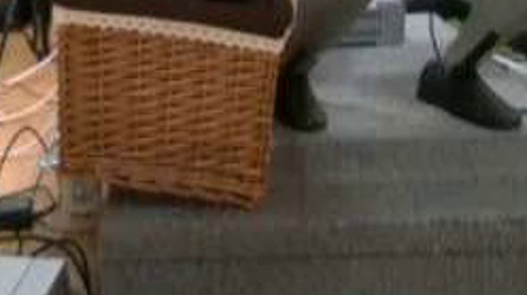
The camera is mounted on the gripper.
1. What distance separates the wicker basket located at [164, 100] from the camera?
roughly 36.5 inches
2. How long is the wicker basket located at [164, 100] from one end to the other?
roughly 11.3 inches
